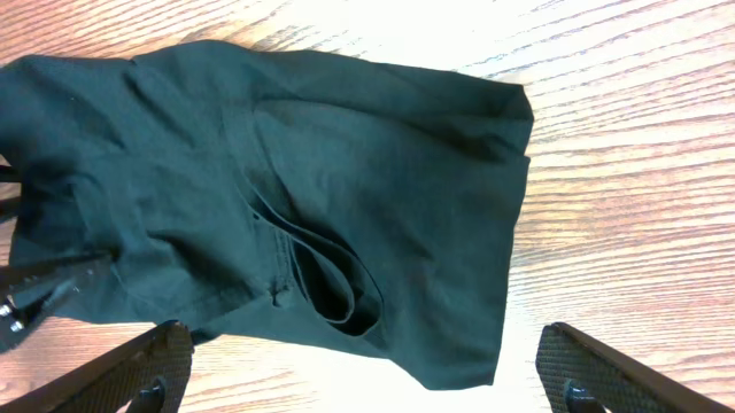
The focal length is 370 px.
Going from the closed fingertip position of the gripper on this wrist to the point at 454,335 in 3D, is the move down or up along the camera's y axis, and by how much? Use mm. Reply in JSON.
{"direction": "down", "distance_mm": 58}

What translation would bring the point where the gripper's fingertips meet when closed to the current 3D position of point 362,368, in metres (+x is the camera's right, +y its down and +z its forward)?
(-0.001, 0.104, 0.219)

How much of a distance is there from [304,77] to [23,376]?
1.557 feet

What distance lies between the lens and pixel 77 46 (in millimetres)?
278

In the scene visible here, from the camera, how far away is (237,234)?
28.3cm

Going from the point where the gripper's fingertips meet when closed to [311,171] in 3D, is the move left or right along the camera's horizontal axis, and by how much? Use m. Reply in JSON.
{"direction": "left", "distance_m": 0.035}

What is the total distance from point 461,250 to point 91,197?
11.52 inches

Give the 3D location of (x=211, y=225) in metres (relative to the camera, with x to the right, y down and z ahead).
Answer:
(-0.116, 0.016, 0.285)

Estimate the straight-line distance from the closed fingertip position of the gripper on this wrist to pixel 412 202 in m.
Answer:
0.159

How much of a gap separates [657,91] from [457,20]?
0.121 m

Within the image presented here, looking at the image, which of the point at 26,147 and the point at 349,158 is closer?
the point at 349,158

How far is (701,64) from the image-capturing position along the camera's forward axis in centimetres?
20.2

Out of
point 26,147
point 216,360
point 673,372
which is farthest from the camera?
point 216,360

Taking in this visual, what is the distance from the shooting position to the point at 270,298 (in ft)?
0.945

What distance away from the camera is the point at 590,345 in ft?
0.251

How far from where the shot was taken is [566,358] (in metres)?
0.083

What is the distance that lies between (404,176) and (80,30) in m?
0.263

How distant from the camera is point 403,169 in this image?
24.1cm

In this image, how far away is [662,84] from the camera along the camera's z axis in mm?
208

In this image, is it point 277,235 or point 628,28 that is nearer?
point 628,28

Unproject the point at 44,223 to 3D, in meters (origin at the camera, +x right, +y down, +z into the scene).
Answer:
(-0.267, 0.015, 0.308)

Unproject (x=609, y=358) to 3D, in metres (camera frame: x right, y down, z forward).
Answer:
(0.047, 0.030, 0.071)

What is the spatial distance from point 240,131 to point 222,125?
0.016 meters

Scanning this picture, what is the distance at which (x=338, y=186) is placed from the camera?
0.825 ft

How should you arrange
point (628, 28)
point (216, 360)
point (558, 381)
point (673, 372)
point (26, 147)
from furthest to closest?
point (216, 360), point (26, 147), point (673, 372), point (628, 28), point (558, 381)

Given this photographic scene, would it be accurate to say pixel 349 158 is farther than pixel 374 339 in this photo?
No

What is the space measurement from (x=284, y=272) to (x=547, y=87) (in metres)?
0.216
